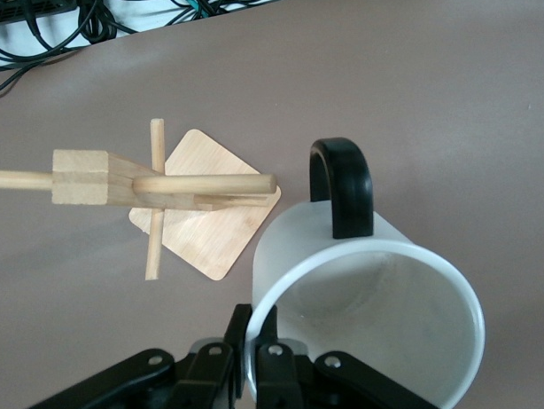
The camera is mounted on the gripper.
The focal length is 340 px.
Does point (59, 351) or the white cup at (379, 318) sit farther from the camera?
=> Looks like point (59, 351).
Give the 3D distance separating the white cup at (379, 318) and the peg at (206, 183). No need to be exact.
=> approx 13 cm
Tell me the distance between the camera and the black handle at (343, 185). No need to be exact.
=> 13 cm.
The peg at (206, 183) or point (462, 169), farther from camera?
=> Point (462, 169), by depth.
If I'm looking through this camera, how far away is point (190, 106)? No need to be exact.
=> The camera is 50 cm from point (190, 106).
